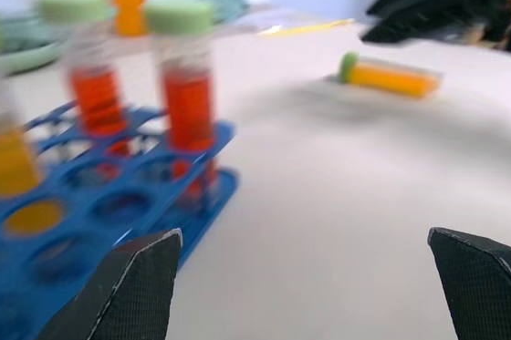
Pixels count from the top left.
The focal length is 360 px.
length estimate for the loose yellow test tube ... 5 inches
